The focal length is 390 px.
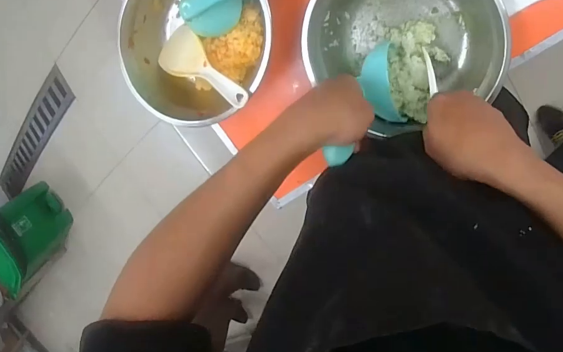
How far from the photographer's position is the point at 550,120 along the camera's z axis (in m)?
1.061

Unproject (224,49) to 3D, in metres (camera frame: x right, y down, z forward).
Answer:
(-0.085, -0.174, 0.516)

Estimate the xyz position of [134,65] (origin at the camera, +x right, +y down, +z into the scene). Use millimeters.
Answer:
(-228, -161, 533)

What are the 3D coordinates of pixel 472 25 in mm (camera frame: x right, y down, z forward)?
(224, -186, 397)

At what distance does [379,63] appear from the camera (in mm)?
400

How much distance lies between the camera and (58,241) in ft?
6.810

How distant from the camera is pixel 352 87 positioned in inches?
13.73

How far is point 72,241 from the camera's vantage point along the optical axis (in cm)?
208.7

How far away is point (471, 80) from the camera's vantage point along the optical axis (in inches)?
16.43

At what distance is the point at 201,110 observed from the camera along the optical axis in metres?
0.544

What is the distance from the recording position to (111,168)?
1740 millimetres

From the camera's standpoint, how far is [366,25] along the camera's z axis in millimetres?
461
